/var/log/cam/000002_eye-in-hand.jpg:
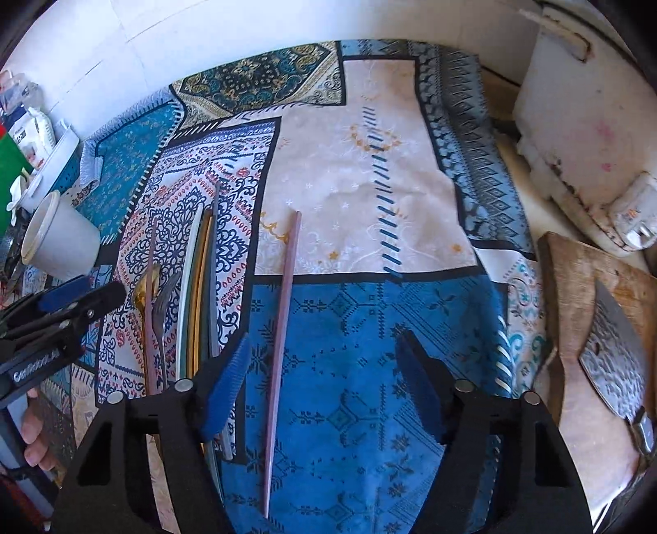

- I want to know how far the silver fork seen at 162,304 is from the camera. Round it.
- 0.18 m
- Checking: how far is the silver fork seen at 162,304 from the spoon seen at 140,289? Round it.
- 0.03 m
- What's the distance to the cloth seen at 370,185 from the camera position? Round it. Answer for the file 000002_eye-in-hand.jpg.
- 0.20 m
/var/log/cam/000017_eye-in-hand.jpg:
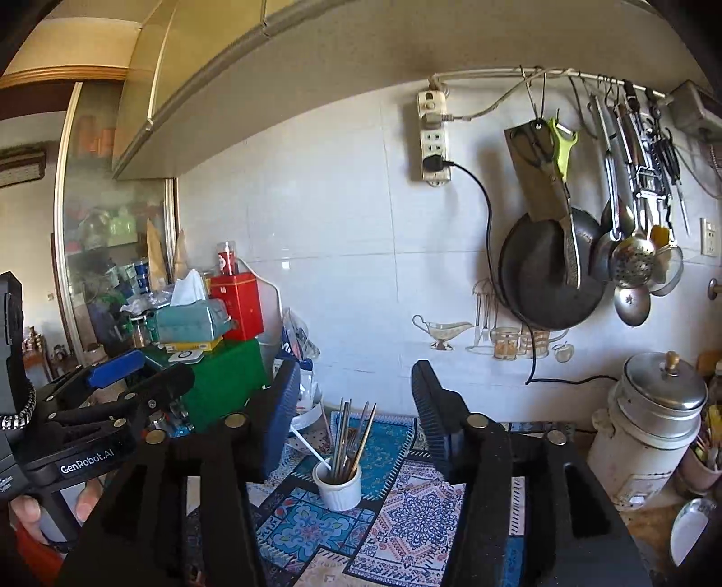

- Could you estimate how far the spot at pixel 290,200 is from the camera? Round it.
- 0.69 m
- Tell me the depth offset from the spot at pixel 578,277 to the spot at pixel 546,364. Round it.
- 0.15 m
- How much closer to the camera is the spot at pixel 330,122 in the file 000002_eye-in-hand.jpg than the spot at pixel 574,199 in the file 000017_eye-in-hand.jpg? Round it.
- 0.15 m
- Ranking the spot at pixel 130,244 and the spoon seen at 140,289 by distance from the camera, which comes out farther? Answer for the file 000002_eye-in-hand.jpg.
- the spot at pixel 130,244
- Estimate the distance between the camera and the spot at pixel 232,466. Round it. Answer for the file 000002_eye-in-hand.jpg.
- 0.13 m
